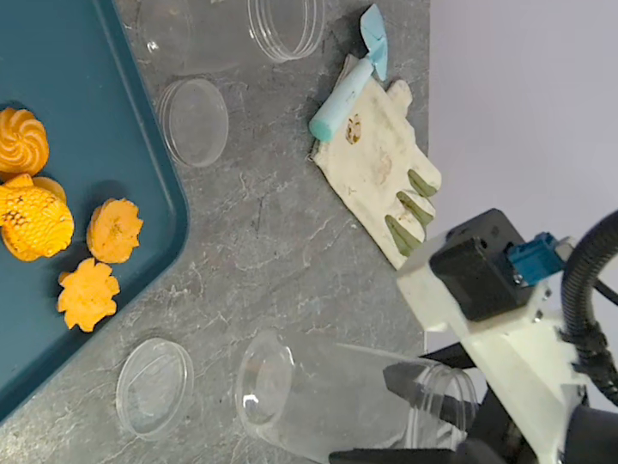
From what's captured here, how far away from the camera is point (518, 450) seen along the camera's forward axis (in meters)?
0.246

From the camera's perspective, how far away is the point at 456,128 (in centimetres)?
84.5

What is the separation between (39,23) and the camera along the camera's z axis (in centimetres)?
31.8

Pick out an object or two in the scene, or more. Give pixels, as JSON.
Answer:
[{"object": "empty clear jar", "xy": [331, 394]}]

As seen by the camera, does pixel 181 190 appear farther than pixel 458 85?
No

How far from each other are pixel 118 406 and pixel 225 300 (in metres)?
0.121

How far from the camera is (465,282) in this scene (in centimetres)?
23.2

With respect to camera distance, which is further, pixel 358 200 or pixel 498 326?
pixel 358 200

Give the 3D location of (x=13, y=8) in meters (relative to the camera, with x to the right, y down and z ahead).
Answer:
(-0.173, -0.123, 0.303)

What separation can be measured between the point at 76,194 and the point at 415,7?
537 mm

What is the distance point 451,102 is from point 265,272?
44.6 cm

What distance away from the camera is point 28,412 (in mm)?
342

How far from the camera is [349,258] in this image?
2.105 ft

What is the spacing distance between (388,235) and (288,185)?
189 millimetres

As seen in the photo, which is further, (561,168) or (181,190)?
(561,168)

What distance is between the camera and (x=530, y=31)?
78.6 centimetres

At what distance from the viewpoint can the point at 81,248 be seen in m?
0.357

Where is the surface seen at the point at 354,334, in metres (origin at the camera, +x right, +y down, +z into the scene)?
(0.041, 0.099, 0.659)
